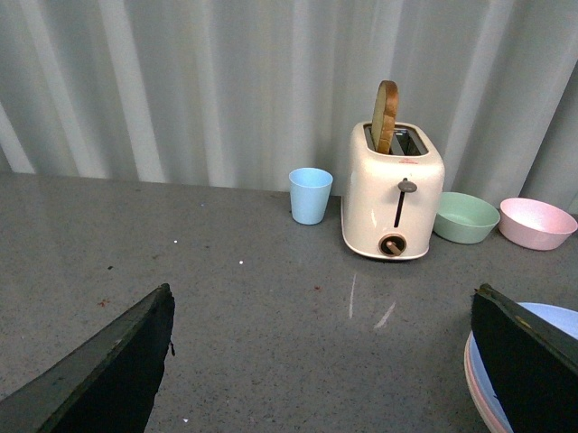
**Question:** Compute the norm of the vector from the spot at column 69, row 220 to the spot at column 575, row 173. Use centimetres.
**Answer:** 93.6 cm.

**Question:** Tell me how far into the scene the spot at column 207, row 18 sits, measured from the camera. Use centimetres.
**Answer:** 58.7 cm.

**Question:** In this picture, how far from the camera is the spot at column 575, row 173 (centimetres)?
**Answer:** 66.1 cm.

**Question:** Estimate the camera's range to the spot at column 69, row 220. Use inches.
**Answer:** 25.7 in.

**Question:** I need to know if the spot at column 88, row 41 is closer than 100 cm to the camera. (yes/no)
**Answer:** Yes.

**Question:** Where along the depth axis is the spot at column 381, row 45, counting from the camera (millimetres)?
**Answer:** 600 mm.

